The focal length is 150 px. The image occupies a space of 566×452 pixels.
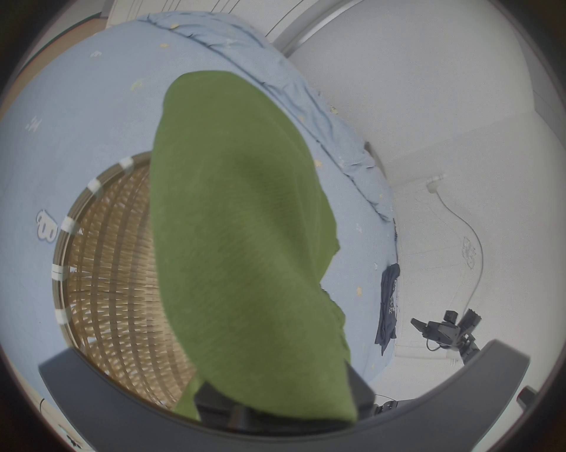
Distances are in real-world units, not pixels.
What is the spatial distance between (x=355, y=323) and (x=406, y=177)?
153.3cm

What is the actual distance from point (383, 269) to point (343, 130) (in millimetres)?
736

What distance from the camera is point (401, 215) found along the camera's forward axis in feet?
3.672

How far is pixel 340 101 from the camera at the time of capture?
1116 millimetres

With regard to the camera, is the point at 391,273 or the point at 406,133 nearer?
the point at 391,273

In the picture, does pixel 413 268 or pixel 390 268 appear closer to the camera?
pixel 390 268

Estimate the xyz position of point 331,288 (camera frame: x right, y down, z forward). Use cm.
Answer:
(12.6, 16.4, 37.2)

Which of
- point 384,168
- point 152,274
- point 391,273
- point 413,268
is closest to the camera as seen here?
point 152,274

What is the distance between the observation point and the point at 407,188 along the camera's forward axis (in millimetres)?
1158

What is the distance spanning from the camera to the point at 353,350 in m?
0.397

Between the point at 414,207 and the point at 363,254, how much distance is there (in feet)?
3.210

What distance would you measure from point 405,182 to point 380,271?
3.712 ft

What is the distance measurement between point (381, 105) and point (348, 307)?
5.421 ft

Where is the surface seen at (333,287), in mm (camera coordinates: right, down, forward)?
(135, 163, 381)

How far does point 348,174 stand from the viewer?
616 mm

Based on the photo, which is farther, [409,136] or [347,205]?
[409,136]

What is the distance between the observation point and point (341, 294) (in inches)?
15.74

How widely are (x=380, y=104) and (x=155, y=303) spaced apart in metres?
1.827

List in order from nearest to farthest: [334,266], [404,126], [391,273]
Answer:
[334,266], [391,273], [404,126]

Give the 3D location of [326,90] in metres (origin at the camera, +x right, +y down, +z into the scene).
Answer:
(0.387, -1.224, 1.061)

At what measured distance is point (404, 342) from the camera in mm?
687

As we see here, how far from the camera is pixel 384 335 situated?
1.848 ft

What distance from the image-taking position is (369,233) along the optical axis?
2.175ft
